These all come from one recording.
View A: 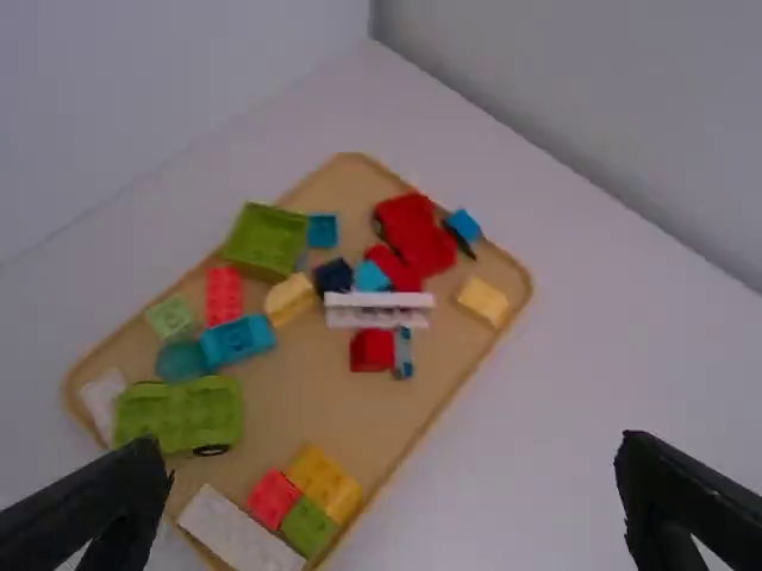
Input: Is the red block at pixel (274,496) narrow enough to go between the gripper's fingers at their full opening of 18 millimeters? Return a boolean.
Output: False
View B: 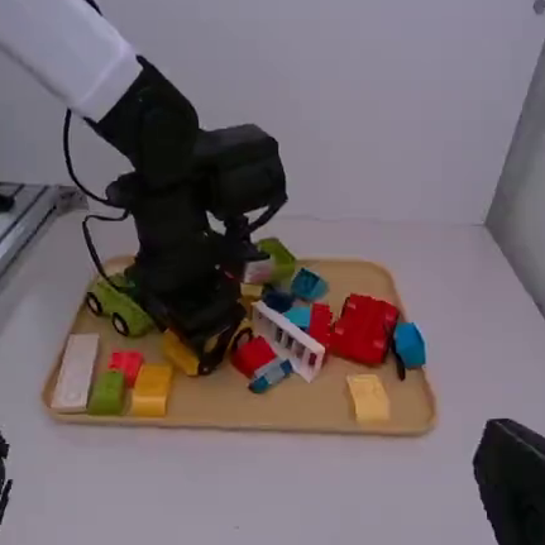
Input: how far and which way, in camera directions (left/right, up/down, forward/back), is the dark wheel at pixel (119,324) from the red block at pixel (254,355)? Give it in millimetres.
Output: left by 149, up by 26, forward by 54
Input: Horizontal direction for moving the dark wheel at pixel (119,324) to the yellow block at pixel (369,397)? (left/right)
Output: right
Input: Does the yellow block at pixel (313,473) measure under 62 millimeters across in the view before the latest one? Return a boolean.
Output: True
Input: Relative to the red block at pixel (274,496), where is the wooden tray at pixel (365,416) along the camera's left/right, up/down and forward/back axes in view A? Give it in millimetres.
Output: right by 67, up by 46, forward by 55
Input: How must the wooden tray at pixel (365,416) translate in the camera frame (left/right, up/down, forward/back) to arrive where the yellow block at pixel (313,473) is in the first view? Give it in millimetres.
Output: left by 39, down by 33, back by 42
